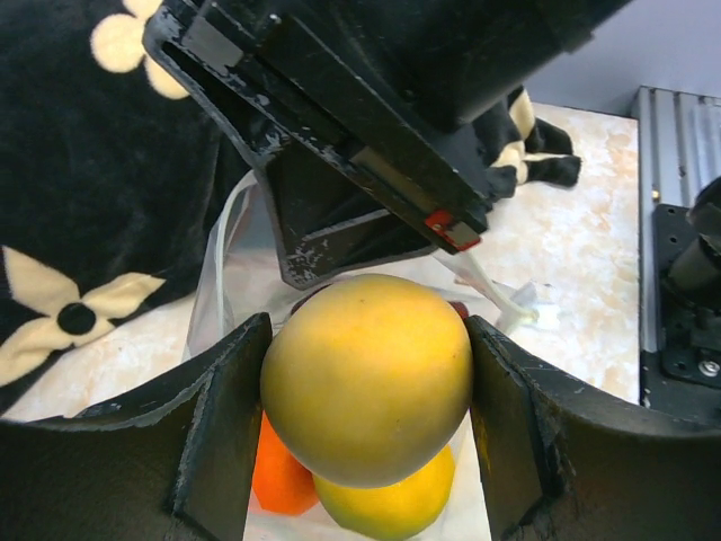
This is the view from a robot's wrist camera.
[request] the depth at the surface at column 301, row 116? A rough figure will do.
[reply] 11 cm
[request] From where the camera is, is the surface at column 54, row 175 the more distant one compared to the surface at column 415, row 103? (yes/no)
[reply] yes
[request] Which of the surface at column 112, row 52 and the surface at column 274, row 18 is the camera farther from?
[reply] the surface at column 112, row 52
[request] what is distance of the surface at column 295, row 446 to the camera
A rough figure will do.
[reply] 11 cm
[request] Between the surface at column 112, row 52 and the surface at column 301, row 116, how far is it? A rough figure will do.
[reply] 32 cm
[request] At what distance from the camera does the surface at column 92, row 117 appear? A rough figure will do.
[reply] 34 cm
